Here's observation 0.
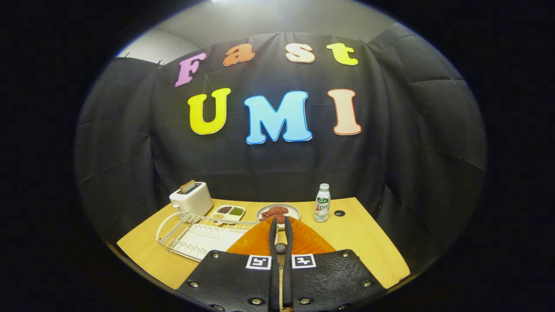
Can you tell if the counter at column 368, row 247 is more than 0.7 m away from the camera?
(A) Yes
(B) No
B
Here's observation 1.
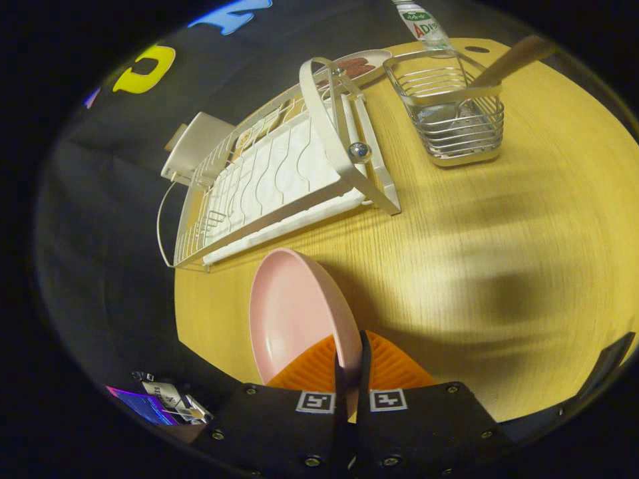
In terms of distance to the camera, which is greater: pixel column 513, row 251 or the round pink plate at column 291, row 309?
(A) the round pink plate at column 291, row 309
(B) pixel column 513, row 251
A
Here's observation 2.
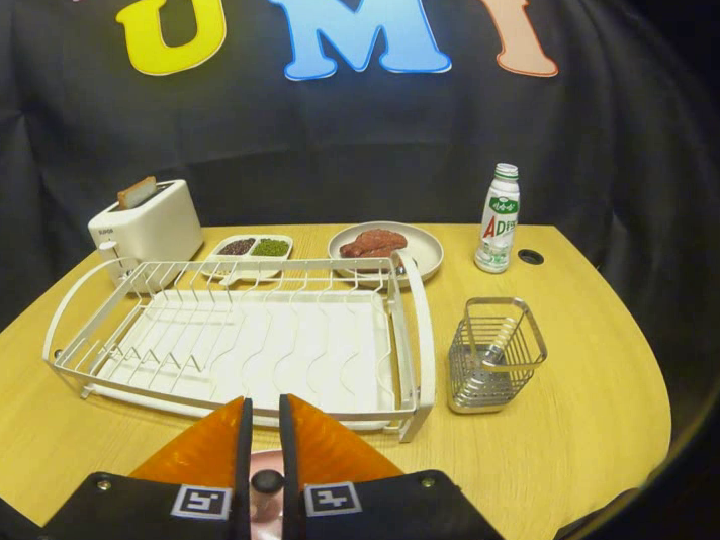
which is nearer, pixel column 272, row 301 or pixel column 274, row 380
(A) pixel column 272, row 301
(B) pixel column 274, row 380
B
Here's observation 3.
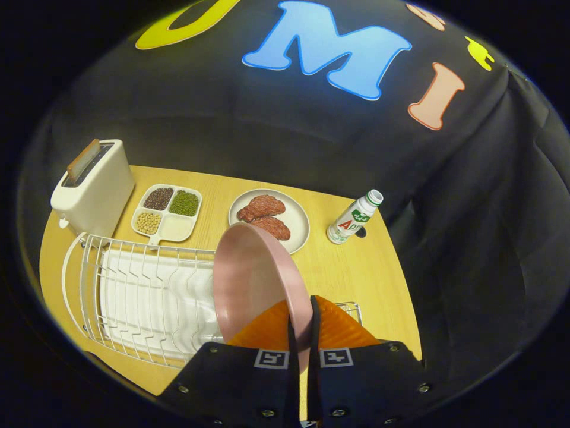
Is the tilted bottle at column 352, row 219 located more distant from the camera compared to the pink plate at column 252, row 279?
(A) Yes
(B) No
A
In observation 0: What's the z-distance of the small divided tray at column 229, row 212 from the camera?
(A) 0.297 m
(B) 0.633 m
B
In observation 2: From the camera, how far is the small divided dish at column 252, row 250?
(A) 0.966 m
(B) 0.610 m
B
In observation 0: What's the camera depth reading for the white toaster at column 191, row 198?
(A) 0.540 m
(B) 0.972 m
A
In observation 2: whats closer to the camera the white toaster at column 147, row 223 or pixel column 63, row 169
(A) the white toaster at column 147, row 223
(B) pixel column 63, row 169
A
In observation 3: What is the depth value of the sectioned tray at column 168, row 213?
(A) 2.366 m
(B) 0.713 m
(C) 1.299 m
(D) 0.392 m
D
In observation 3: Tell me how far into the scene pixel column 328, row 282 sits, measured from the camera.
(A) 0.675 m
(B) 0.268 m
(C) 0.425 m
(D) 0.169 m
C
